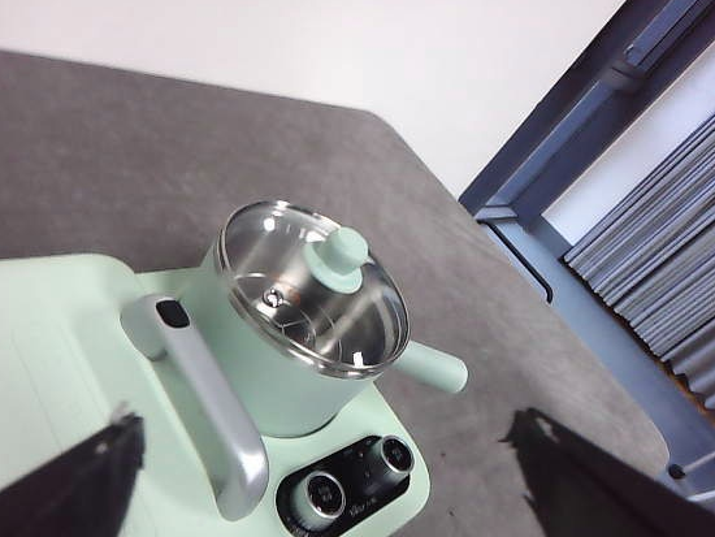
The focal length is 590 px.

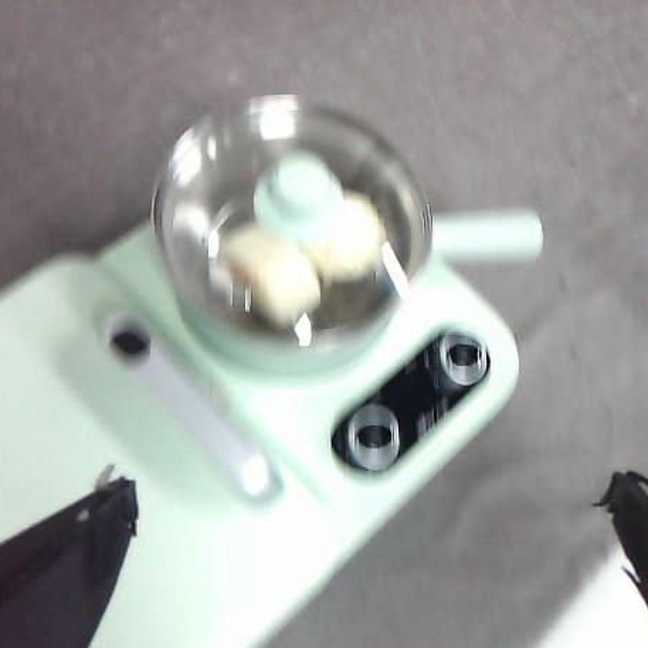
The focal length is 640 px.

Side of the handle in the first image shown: left.
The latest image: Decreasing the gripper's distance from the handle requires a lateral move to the right.
